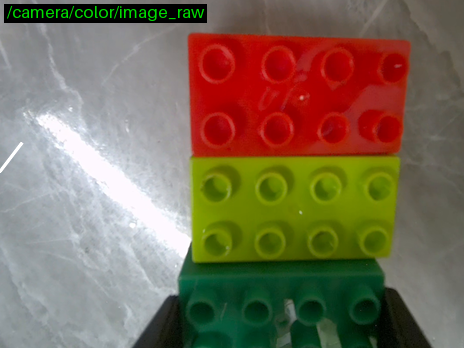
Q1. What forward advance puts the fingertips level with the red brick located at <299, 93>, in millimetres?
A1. 18 millimetres

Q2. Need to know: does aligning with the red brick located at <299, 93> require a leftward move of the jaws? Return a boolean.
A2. False

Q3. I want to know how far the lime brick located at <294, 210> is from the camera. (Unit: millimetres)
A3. 88 millimetres

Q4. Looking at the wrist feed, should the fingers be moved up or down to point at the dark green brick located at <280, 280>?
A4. Up

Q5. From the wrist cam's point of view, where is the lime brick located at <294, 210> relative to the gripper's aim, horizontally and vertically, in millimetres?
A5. 10 millimetres right and 32 millimetres up

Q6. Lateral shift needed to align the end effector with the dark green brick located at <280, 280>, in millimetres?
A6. 6 millimetres right

